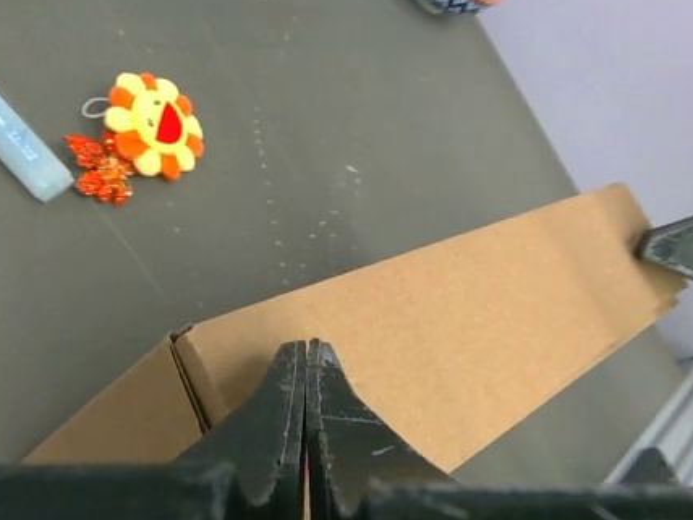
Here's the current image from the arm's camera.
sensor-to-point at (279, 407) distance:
102 millimetres
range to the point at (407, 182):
529 millimetres
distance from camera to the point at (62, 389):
291 millimetres
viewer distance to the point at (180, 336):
143 millimetres
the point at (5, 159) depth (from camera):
312 millimetres
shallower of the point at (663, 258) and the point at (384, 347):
The point at (384, 347)
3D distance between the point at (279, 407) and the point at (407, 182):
440 millimetres
